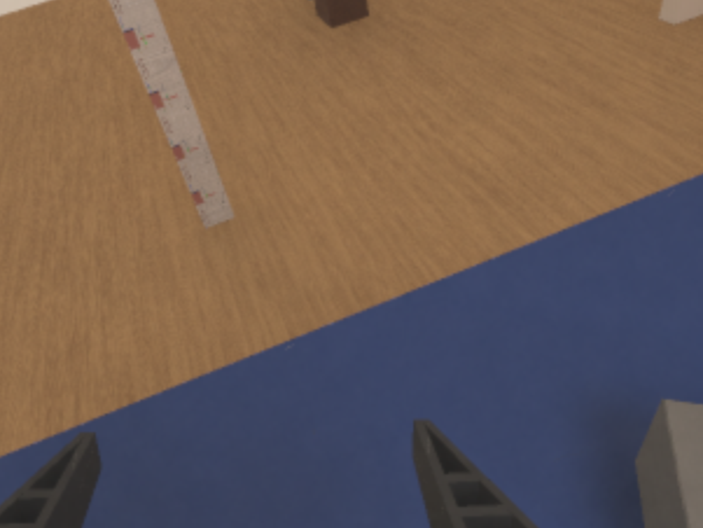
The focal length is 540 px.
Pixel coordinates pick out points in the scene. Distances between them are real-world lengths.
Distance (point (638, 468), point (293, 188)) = 1.43 m
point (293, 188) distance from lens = 1.61 m
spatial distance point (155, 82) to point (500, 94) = 1.13 m
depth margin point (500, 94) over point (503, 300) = 1.48 m
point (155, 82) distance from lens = 1.19 m
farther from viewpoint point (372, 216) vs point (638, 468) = point (372, 216)
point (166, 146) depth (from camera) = 1.88 m
